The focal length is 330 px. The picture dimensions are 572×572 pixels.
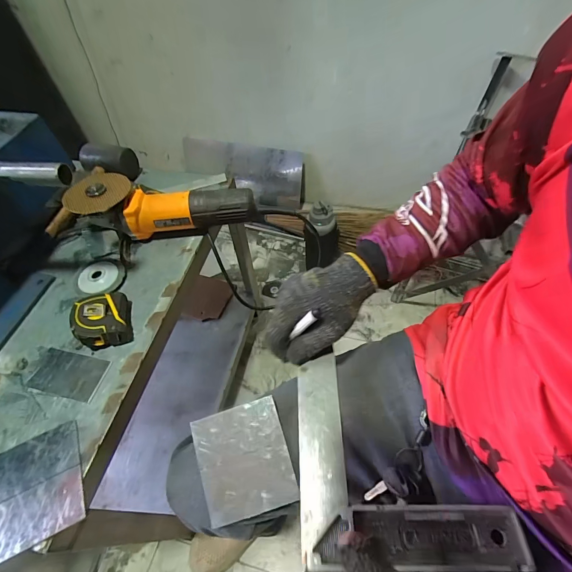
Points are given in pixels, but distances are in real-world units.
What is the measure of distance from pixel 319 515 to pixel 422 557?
0.089 meters

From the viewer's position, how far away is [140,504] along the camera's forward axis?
66.4 centimetres

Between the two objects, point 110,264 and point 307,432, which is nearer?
point 307,432

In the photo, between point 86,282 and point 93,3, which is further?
point 93,3

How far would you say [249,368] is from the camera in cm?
99.6

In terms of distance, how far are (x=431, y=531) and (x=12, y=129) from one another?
0.714 meters

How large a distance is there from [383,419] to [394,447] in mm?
31

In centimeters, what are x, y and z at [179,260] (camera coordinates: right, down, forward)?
(-17.4, -4.2, 54.1)

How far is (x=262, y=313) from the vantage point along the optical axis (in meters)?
1.049

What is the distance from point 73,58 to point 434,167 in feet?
4.143

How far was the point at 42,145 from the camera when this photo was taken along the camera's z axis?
0.518 meters

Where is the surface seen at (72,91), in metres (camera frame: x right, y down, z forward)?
(-0.773, -0.705, 1.201)

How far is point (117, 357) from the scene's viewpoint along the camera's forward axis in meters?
0.448

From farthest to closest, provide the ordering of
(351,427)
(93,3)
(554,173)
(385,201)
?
(385,201) > (93,3) > (351,427) > (554,173)

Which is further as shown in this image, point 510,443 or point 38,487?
point 38,487

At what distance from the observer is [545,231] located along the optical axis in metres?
0.240

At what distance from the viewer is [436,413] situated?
351mm

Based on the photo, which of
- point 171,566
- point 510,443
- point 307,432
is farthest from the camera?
point 171,566

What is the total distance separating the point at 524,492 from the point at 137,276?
0.537 m

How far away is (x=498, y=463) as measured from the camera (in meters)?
0.292

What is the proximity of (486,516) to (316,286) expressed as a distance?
0.849 ft

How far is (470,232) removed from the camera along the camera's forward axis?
38.1cm

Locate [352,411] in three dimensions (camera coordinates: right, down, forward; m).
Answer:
(0.078, 0.147, 0.388)
